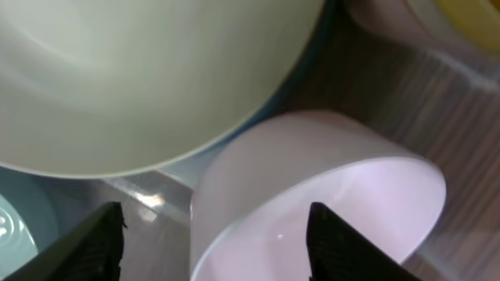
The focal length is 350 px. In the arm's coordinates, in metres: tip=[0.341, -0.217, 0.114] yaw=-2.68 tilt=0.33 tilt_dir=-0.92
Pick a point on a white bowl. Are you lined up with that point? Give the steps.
White bowl: at (92, 24)
Spot straight below the gripper: (227, 122)
Error right in the picture ≈ -0.075 m
Error up in the picture ≈ 0.058 m
Picture right, in the arm's axes = (cos(yaw), sin(yaw)) = (cos(-2.68), sin(-2.68)) = (-0.895, -0.445)
Picture up, in the arm's axes = (-sin(yaw), cos(yaw)) = (0.445, -0.895)
Move = error right × picture right + error up × picture up = -0.075 × (-0.895, -0.445) + 0.058 × (0.445, -0.895) = (0.093, -0.019) m
Goal = tip + move = (0.341, -0.217) + (0.093, -0.019) = (0.434, -0.236) m
Length of the move = √(0.093² + (-0.019)²) = 0.095 m
Lined up (within 0.02 m)? 0.095 ≥ 0.02, so no
